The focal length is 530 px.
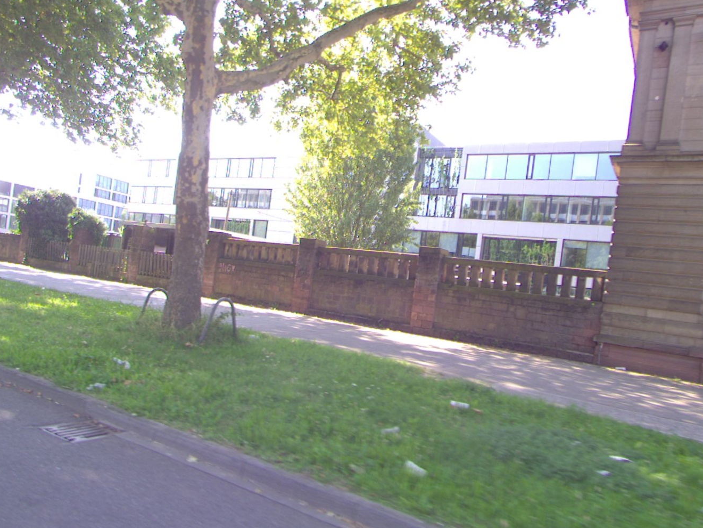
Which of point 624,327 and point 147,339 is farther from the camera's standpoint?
point 624,327

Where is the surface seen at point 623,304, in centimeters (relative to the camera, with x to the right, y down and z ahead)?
(694, 99, 1320)

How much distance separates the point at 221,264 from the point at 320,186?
17.1 m

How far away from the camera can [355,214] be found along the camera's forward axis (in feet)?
106

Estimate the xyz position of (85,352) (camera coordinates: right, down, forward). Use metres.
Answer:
(-3.60, 1.16, 7.14)

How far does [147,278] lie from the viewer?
75.2 feet

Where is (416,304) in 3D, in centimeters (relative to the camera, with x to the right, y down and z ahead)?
(202, 121, 1608)

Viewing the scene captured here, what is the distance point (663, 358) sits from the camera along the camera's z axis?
41.2 ft

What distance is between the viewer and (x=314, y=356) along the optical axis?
8.73m

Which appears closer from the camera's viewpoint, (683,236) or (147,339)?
(147,339)

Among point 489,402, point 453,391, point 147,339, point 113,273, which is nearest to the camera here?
point 489,402

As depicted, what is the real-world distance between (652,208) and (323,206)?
20.2 metres

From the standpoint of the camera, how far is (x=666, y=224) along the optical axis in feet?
42.2

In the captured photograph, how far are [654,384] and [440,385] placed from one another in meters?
6.28

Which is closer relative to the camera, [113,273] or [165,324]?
[165,324]

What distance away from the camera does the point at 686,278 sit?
492 inches

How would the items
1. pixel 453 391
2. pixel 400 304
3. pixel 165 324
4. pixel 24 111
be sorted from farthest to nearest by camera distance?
1. pixel 24 111
2. pixel 400 304
3. pixel 165 324
4. pixel 453 391

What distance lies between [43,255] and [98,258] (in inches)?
188

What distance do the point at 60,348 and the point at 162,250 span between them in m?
18.3

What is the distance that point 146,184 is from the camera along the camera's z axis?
78.7 meters

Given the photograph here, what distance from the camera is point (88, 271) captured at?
992 inches

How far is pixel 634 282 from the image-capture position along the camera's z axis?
13100 mm

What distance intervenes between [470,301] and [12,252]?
1029 inches
